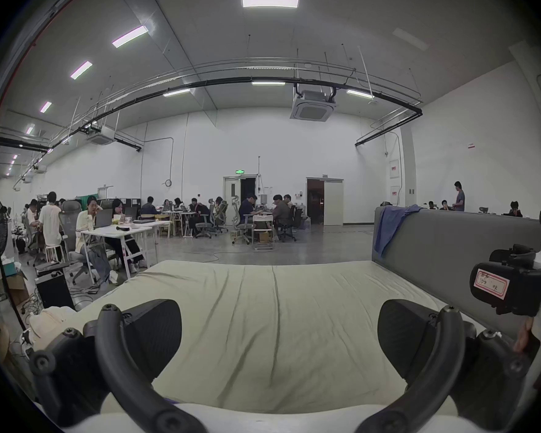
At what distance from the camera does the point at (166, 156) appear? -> ~7.12 m
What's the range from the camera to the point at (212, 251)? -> ~3.59 m
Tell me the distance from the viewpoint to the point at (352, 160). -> ~7.25 m
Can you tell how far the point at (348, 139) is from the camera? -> ~7.18 m
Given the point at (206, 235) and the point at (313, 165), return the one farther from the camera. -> The point at (313, 165)
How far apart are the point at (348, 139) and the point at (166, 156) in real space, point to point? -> ~8.63 m
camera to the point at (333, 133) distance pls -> ~7.17 m
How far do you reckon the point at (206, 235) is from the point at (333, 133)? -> ~6.89 m
